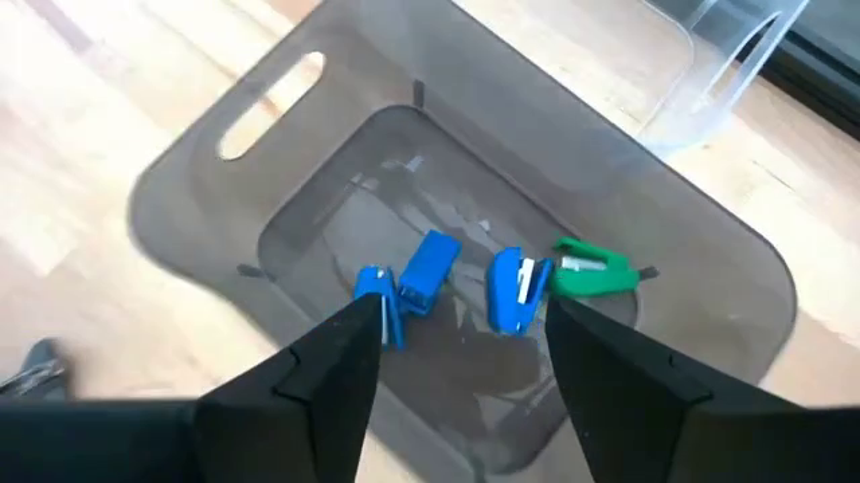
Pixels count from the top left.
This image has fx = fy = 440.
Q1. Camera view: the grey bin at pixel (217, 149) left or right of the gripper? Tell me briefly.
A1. Confirmed: left.

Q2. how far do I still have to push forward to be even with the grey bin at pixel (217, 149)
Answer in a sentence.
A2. That'd be 2.7 inches.

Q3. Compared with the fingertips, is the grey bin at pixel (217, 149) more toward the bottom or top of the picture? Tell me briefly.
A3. The grey bin at pixel (217, 149) is closer to the top edge than the fingertips.

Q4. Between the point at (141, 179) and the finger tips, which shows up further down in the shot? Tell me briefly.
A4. In the shot, the finger tips appear further down.

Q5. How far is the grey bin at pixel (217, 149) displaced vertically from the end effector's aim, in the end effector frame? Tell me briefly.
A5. Target offset 1.2 inches up.

